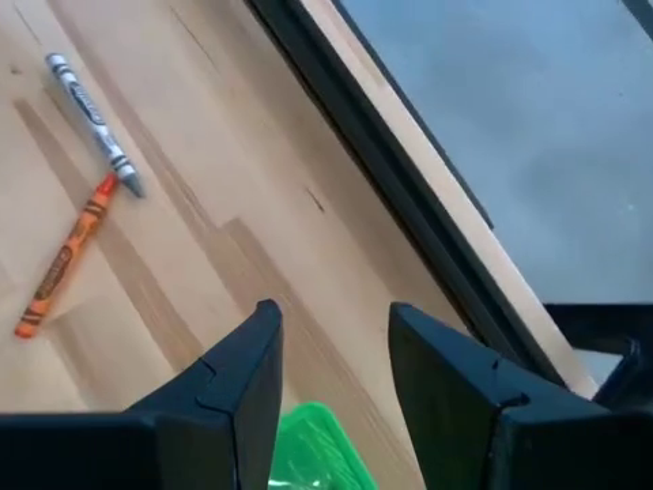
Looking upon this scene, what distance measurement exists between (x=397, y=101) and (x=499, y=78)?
3.864ft

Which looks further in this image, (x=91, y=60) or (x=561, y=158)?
(x=561, y=158)

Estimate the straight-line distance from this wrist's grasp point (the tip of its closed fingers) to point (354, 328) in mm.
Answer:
129

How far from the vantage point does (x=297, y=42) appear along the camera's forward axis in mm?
241

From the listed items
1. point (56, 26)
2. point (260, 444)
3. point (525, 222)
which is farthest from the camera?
point (525, 222)

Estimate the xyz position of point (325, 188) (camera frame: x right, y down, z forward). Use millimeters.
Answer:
(-1, -31, 245)

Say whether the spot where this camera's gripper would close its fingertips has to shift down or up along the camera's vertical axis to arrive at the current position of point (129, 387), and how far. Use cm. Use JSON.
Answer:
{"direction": "down", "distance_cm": 5.2}

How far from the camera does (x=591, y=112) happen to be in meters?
1.296

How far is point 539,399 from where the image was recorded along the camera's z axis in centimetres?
6.3

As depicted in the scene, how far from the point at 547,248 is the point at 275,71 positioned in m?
1.145

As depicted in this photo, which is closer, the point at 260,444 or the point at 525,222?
the point at 260,444

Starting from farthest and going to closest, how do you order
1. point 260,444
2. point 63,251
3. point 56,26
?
point 56,26 → point 63,251 → point 260,444

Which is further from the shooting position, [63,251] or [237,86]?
[237,86]

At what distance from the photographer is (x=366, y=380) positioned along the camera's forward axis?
9.14 inches

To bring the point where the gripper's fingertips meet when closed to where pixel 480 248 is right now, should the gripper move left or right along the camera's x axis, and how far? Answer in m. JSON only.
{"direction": "right", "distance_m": 0.077}

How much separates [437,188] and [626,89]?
1.422m

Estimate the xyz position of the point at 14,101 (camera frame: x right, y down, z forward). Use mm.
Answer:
(-169, -78, 226)

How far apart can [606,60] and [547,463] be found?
1609 millimetres

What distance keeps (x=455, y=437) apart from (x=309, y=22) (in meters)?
0.229

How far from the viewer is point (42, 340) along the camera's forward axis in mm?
211

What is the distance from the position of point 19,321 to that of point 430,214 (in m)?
0.214

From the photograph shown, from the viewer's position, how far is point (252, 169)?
0.240 metres

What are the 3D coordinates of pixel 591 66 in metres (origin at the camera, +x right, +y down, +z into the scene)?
(0.768, -0.521, 1.321)

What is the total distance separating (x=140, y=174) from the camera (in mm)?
231

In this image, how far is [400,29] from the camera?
1251 millimetres

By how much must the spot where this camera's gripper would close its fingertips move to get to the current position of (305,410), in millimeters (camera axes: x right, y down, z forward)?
(-12, 46, 62)

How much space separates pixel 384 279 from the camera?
0.793 feet
